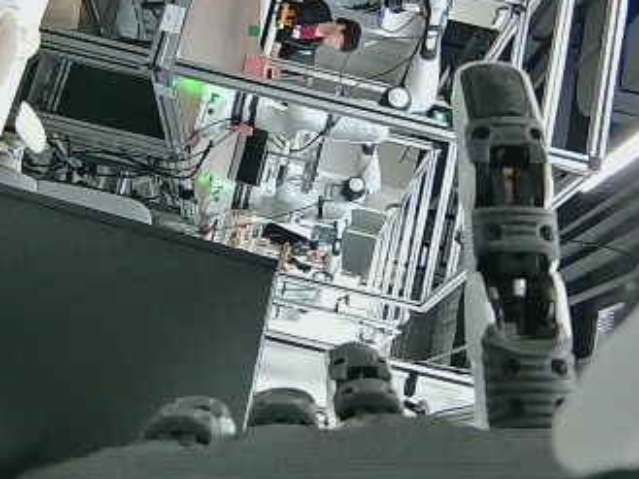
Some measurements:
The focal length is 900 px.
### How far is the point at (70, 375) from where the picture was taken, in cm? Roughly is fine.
Approximately 59 centimeters

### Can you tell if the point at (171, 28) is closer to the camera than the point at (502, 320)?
No

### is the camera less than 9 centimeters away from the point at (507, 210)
No

